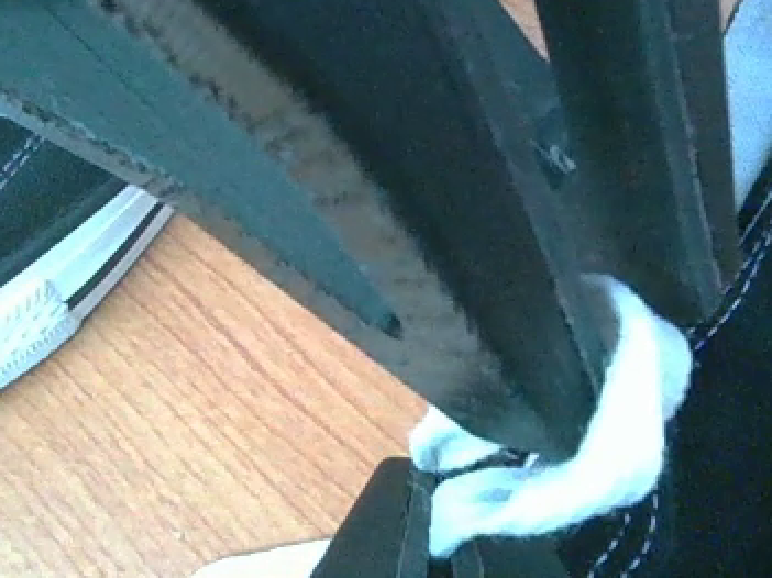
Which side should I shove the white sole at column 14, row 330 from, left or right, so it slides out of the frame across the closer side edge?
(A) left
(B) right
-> B
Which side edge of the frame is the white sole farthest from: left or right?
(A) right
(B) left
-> A
